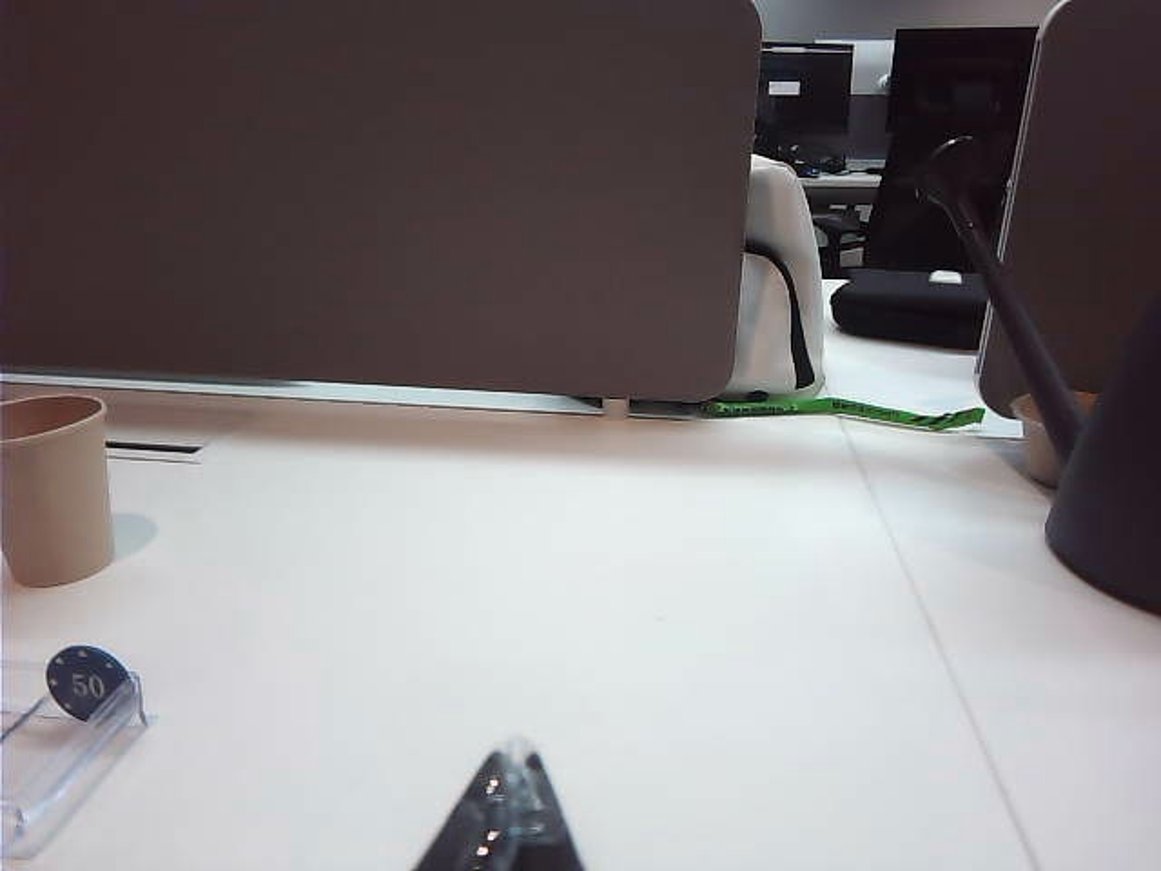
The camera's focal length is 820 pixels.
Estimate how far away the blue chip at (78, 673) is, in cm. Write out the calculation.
Real span ~ 2.7 cm
Endpoints: (58, 653), (104, 699)
Span in pixels = sqrt((104 - 58)**2 + (699 - 653)**2) = 65 px
Distance from the camera = focal length * real span / span in pixels = 820 * 2.7 / 65 = 34.1 cm
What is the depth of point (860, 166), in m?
3.619
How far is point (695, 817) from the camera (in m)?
0.320
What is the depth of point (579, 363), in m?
0.724
